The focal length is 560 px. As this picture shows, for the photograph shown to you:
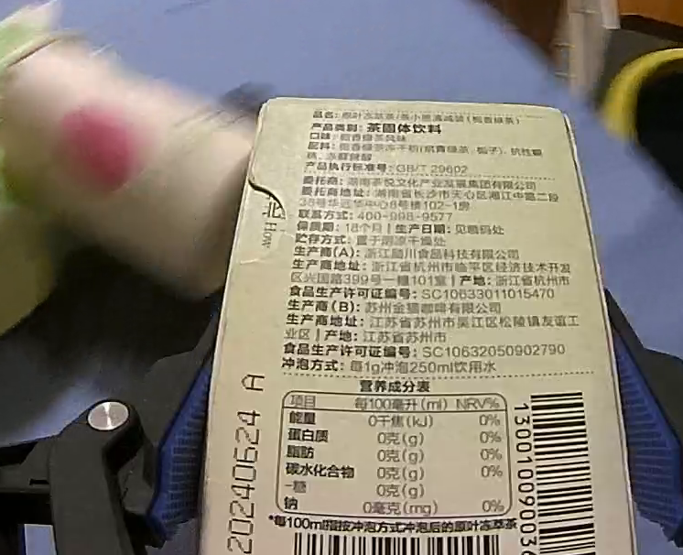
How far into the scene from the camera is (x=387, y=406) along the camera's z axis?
0.095 metres

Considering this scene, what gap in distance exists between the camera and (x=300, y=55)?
0.264 m

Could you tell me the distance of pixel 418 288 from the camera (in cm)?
10.5

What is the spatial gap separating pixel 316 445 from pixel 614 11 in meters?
0.738

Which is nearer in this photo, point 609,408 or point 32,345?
point 609,408

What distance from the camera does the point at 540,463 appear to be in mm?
88

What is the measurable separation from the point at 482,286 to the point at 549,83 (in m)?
0.195

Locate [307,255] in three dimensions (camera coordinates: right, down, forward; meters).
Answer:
(-0.007, -0.004, 0.110)

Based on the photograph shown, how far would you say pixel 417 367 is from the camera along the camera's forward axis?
0.322ft

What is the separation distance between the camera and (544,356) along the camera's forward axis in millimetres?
97

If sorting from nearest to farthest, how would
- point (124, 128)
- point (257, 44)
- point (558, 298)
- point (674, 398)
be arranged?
1. point (674, 398)
2. point (558, 298)
3. point (124, 128)
4. point (257, 44)

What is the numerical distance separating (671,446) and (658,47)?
2.353 ft

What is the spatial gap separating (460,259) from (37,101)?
133 millimetres

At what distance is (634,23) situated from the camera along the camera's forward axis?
1.953 feet

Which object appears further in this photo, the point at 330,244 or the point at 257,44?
the point at 257,44

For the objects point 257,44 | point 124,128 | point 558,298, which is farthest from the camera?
point 257,44

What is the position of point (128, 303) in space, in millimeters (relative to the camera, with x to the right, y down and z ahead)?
(-78, 12, 197)

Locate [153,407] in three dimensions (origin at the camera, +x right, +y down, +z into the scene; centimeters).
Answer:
(-3.2, 2.3, 9.0)

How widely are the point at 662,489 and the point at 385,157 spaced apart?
0.280ft

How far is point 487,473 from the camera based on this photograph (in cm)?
8.9

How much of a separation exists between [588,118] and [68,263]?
23.5 centimetres

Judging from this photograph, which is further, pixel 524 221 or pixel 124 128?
pixel 124 128

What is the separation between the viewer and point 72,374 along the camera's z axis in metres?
0.183
